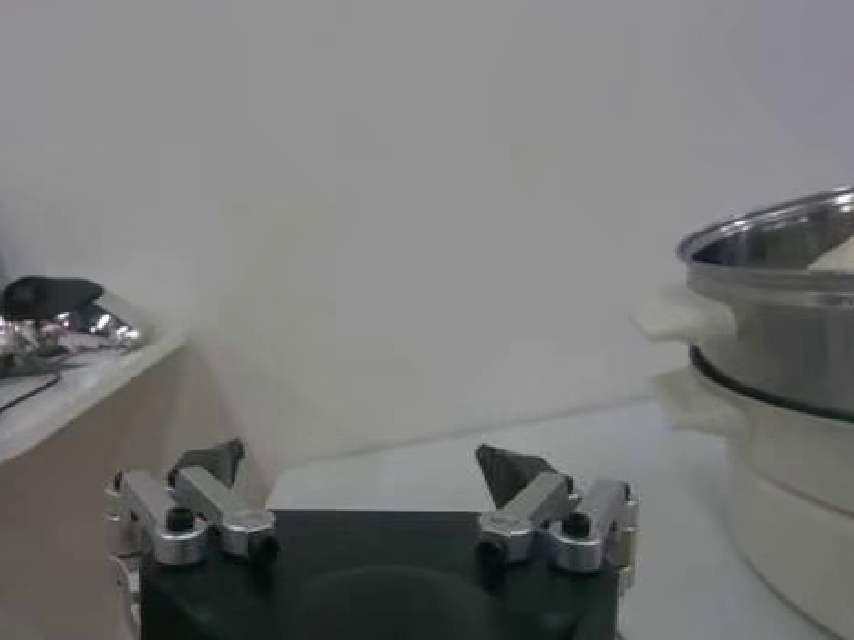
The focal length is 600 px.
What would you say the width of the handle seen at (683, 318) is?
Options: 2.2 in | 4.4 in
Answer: 2.2 in
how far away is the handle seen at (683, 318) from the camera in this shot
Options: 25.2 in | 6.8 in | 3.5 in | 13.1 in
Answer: 13.1 in
